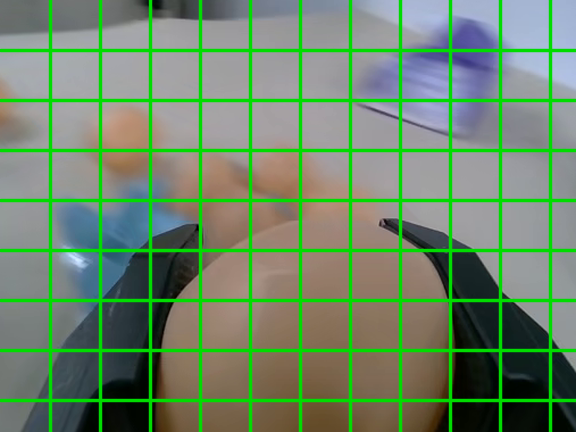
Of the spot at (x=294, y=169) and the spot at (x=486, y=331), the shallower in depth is the spot at (x=486, y=331).
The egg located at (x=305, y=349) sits 6 centimeters from the camera.
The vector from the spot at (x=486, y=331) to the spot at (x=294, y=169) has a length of 20 centimeters.
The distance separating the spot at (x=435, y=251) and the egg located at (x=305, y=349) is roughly 3 centimeters.
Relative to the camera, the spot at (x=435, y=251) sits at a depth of 8 centimeters.
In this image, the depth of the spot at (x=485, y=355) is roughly 6 centimeters.
